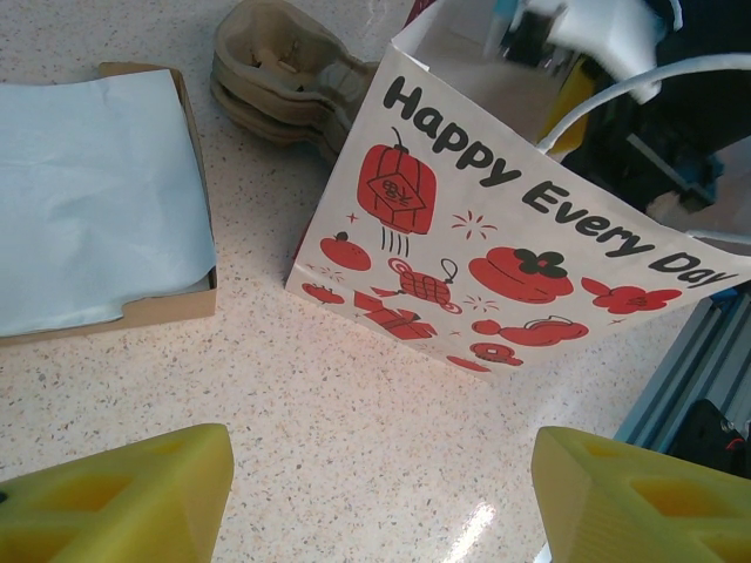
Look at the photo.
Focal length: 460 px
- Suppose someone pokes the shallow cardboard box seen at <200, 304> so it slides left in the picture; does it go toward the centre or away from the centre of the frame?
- Away from the centre.
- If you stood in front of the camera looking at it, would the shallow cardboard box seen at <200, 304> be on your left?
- No.
